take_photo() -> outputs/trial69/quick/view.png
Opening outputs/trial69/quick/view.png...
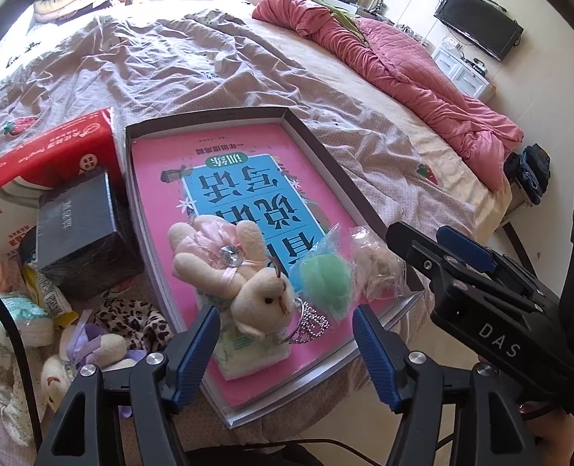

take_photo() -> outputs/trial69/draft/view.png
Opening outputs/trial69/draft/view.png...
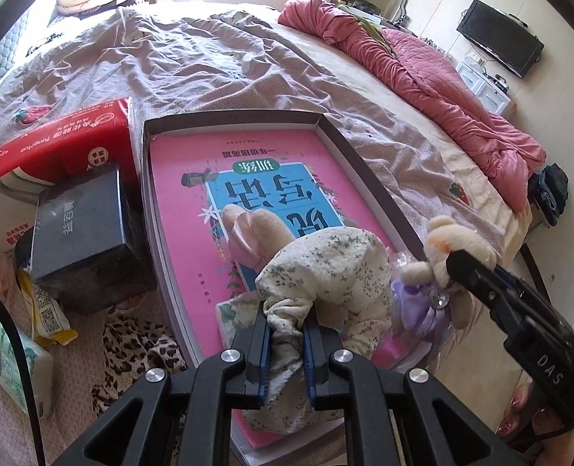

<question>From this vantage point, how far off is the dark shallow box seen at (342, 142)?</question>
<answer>It's about 28.5 cm away.</answer>
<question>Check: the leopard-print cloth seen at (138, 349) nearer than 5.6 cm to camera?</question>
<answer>no</answer>
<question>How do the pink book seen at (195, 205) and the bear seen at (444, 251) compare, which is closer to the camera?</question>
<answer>I'd say the bear.</answer>
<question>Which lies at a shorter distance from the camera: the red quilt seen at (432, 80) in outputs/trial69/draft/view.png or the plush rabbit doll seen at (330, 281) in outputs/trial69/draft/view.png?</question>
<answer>Looks like the plush rabbit doll.</answer>
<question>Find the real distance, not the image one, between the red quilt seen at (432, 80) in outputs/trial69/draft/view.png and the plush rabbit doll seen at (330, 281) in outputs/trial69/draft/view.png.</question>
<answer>Straight line: 84.8 cm.</answer>
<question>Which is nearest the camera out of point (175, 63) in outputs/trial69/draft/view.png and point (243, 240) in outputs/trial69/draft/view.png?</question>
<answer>Point (243, 240) in outputs/trial69/draft/view.png.</answer>
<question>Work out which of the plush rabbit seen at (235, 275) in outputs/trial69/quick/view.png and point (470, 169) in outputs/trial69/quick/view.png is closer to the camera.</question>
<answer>Should be the plush rabbit seen at (235, 275) in outputs/trial69/quick/view.png.</answer>
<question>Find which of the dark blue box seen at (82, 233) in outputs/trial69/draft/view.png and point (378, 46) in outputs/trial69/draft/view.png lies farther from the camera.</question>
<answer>Point (378, 46) in outputs/trial69/draft/view.png.</answer>
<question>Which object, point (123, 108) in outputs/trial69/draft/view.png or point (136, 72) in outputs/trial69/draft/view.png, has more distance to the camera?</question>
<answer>I think point (136, 72) in outputs/trial69/draft/view.png.</answer>
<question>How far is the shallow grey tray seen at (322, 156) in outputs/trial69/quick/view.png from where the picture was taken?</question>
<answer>I'd estimate 30.0 cm.</answer>
